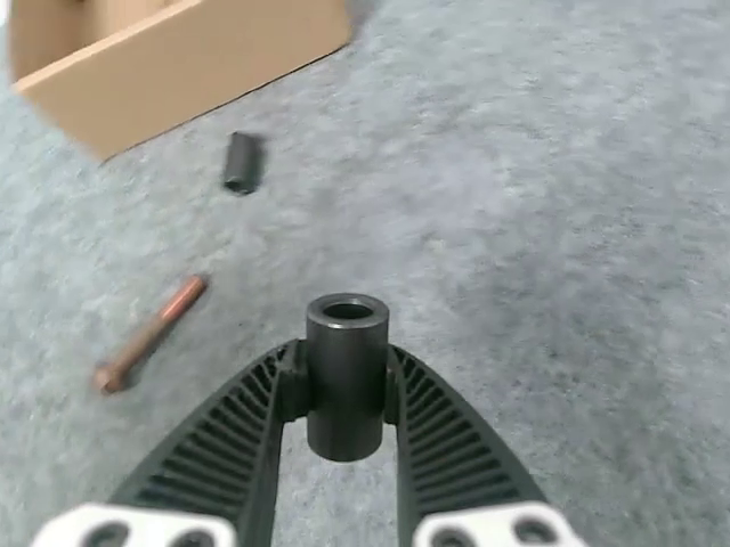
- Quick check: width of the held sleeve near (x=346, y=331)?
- 17 mm
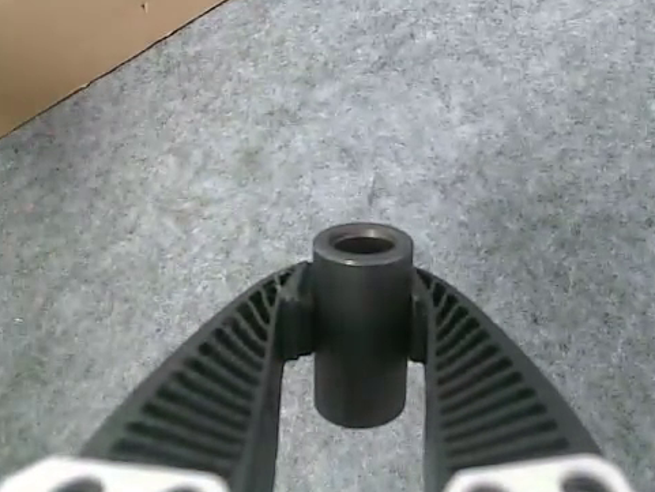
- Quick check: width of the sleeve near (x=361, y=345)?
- 19 mm
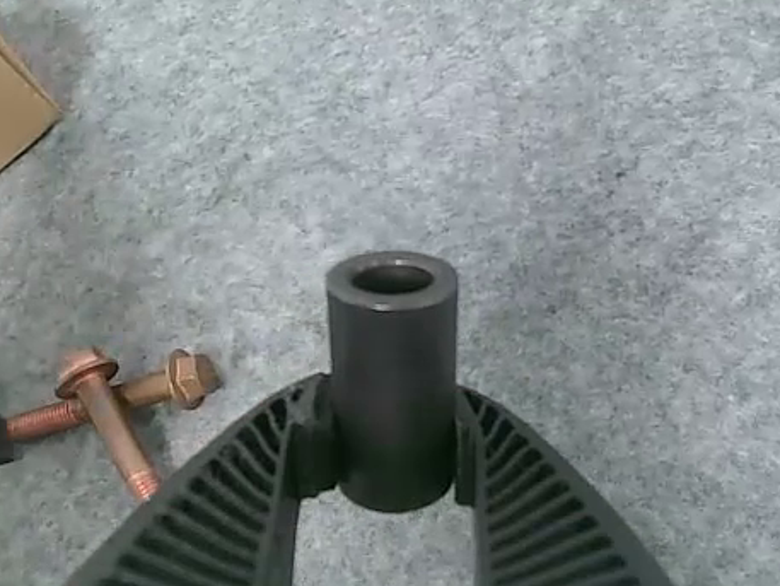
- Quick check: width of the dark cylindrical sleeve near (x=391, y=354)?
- 20 mm
